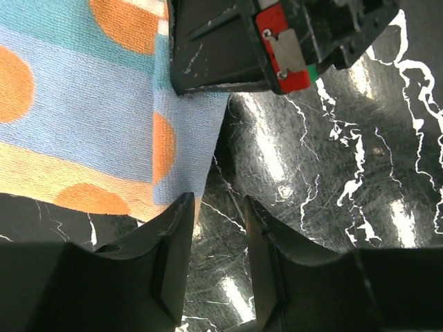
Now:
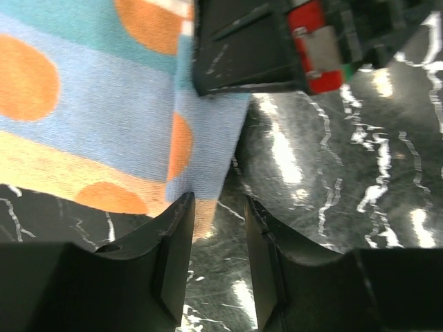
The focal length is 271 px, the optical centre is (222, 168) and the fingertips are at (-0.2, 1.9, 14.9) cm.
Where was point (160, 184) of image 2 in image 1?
[141, 184]
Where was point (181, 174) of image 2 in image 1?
[169, 174]
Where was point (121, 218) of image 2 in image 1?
[103, 220]
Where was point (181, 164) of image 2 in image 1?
[166, 163]
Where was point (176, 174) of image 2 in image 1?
[164, 174]
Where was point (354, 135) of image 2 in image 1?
[332, 131]
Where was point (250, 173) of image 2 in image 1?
[231, 171]
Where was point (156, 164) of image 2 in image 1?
[136, 164]
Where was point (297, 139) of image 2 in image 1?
[276, 136]
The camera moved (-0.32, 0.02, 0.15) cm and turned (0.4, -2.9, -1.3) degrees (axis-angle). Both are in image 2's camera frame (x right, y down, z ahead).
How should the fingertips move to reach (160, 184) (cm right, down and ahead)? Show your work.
Same point in image 1: (141, 184)
Lens distortion: small
With the camera's turn undone = (141, 184) rotated by (-0.4, 2.9, 1.3) degrees = (155, 184)
Parallax in x = 155 - 160 = -5 px, too small to triangulate
Depth by eye ≈ 15.6 cm
Right of the camera = (x - centre x) · depth / focal length = (160 - 222) · 15.6 / 271 = -3.6 cm
Down from the camera = (y - centre y) · depth / focal length = (184 - 168) · 15.6 / 271 = 0.9 cm
Offset = (right, down, depth) - fingertips = (-3.6, 0.9, 15.6) - (-0.2, 1.9, 14.9) = (-3.4, -1.0, 0.7) cm
Is that point where the fingertips would close? maybe
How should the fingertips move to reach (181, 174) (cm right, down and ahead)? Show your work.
Same point in image 1: (169, 174)
Lens distortion: small
With the camera's turn undone = (169, 174) rotated by (-0.4, 2.9, 1.3) degrees = (183, 175)
Parallax in x = 183 - 181 = 2 px, too small to triangulate
Depth by eye ≈ 14.8 cm
Right of the camera = (x - centre x) · depth / focal length = (181 - 222) · 14.8 / 271 = -2.2 cm
Down from the camera = (y - centre y) · depth / focal length = (174 - 168) · 14.8 / 271 = 0.3 cm
Offset = (right, down, depth) - fingertips = (-2.2, 0.3, 14.8) - (-0.2, 1.9, 14.9) = (-2.0, -1.6, -0.1) cm
Is that point where the fingertips would close? maybe
